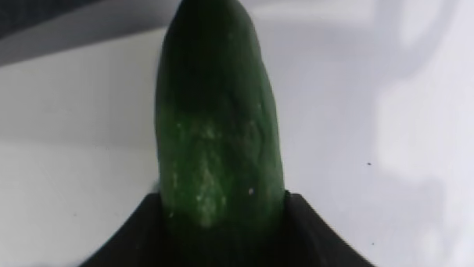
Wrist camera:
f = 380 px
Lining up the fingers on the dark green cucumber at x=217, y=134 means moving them 0.1 centimetres left and 3.6 centimetres up.
